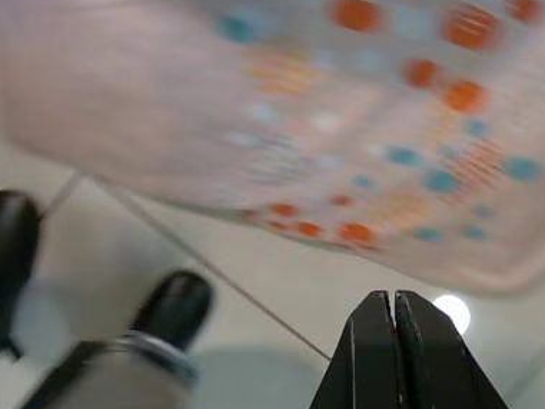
What's the distance to point (372, 145) from the camera position in millimetres? Just the number. 566
Guess how far the pillow at (318, 85) is from the lens. Give it in millimetres. Just the number. 542
Q: distance between the pillow at (318, 85) and point (474, 173) in millimetres? Just the number. 188
